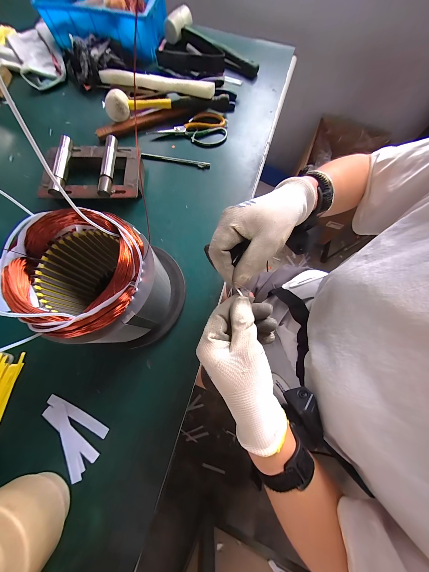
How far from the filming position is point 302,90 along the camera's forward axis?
0.81 m

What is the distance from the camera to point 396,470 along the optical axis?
0.16 meters

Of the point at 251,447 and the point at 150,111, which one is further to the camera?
the point at 150,111

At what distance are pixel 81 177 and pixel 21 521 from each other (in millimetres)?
569

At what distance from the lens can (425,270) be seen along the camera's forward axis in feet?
0.57

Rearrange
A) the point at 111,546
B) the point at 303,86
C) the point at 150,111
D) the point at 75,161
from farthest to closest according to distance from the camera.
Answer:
the point at 303,86
the point at 150,111
the point at 75,161
the point at 111,546

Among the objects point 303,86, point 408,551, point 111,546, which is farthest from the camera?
point 303,86

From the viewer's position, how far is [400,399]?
16.1 centimetres

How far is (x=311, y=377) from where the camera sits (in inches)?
9.87

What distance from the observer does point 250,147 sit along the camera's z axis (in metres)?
0.48

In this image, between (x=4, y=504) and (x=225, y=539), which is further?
(x=225, y=539)

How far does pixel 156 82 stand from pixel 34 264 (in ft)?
1.79

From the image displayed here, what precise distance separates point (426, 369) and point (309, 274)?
0.41 metres

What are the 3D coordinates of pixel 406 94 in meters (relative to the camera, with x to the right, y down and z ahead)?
(0.766, -0.763, 0.771)

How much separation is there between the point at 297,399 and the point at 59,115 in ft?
2.54

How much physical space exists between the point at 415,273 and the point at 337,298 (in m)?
0.08

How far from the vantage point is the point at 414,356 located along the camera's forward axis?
16.0 cm

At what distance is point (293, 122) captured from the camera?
98.9 centimetres

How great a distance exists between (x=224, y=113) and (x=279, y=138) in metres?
0.76

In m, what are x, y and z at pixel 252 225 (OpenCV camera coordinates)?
(0.039, -0.061, 0.195)

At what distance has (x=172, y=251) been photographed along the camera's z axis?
0.39 metres

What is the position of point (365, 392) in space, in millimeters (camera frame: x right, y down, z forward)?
(145, 102, 186)
